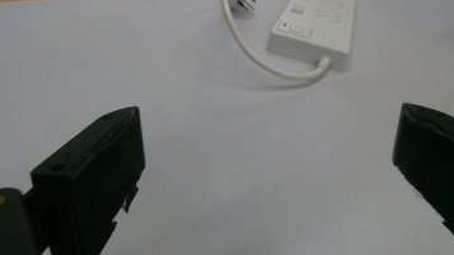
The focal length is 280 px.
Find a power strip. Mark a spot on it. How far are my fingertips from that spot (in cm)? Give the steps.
Where the fingertips would meet: at (263, 119), depth ~ 11.4 cm
Power strip: at (311, 32), depth ~ 31.5 cm
Forward = object depth - fingertip depth = 31.5 - 11.4 = 20.1 cm
Right of the fingertips ~ 7.2 cm
Down from the fingertips ~ -8.4 cm
Distance = sqrt(forward**2 + right**2 + down**2) = sqrt(20.1**2 + 7.2**2 + (-8.4)**2) = 22.9 cm
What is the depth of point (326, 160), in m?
0.215
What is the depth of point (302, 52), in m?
0.308
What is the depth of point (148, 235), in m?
0.161
